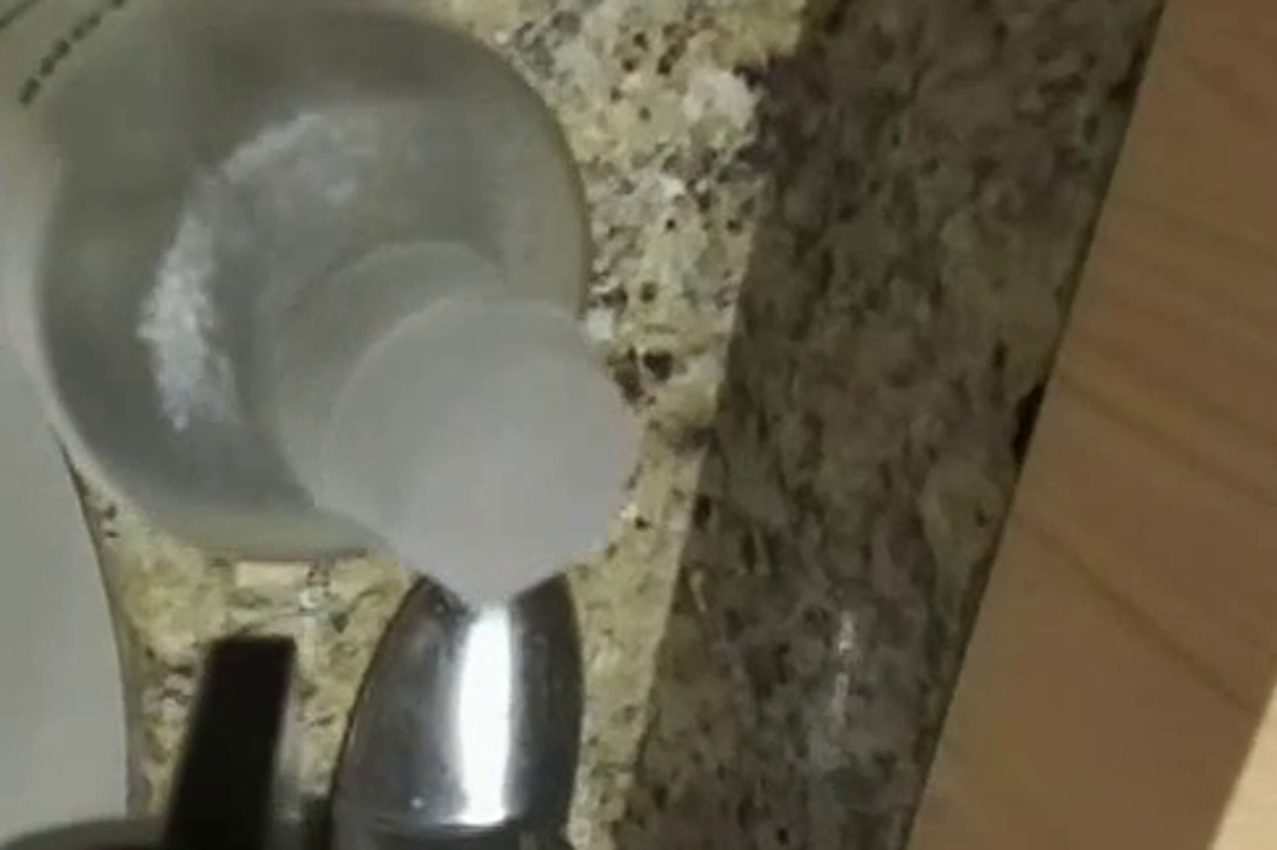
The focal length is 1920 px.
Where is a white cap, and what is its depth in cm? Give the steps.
Location: (465, 449)
Edge pixels: (368, 339), (596, 548)
Apparent size = sqrt((596 - 368)**2 + (548 - 339)**2) = 309 px
Real size ~ 2.6 cm
Depth = focal length * real size / apparent size = 1920 * 2.6 / 309 = 16.2 cm
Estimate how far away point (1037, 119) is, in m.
0.292
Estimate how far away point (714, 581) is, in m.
0.382
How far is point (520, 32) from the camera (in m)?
0.316
